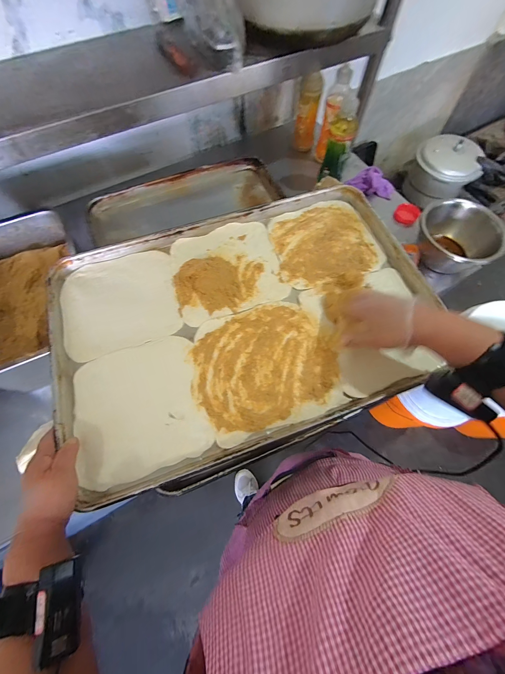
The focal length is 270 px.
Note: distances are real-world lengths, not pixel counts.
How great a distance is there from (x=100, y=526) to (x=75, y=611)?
109.7 cm

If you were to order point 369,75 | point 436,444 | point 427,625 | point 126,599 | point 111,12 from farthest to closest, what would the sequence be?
1. point 436,444
2. point 126,599
3. point 369,75
4. point 111,12
5. point 427,625

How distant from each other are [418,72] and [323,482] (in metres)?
1.620

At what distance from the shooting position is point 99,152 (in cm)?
78.3

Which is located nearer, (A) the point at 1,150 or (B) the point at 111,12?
(A) the point at 1,150

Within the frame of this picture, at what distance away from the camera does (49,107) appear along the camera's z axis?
474 millimetres

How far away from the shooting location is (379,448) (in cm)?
126.0

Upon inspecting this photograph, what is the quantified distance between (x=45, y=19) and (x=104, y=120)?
11.38 inches

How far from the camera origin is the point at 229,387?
0.402m

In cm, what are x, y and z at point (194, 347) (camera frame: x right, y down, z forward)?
(-9.3, 1.6, 42.8)

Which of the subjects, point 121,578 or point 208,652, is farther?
point 121,578

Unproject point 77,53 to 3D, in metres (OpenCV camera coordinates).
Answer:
(-0.374, -0.604, 0.568)

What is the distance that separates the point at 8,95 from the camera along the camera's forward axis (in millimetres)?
486

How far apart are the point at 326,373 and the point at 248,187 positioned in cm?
47.1

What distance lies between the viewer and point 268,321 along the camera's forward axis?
0.440 m

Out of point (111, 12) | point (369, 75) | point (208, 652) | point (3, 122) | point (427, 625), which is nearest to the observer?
point (427, 625)

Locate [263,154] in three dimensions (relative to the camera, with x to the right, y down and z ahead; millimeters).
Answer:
(43, -684, 1002)

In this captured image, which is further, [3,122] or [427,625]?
[3,122]

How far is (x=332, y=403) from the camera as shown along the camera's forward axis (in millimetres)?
393

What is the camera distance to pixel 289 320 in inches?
17.37

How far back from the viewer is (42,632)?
0.757 feet

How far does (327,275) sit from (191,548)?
142.1 centimetres

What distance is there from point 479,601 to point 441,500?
78 mm
